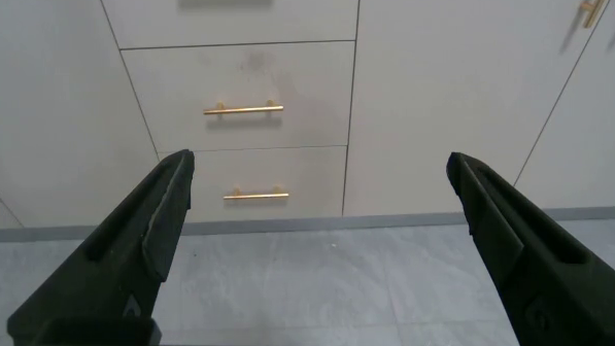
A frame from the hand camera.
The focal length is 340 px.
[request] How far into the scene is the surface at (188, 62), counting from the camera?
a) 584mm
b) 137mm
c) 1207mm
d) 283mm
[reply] a) 584mm
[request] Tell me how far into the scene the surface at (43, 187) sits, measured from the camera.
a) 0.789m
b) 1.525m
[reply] a) 0.789m
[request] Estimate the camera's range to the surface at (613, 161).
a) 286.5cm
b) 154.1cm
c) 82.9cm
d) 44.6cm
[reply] c) 82.9cm
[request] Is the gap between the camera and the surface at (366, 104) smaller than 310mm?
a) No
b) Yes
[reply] a) No
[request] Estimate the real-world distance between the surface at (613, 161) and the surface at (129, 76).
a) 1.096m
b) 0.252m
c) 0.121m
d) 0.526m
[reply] a) 1.096m
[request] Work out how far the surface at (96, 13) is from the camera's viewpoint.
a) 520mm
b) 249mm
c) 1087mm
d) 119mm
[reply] a) 520mm
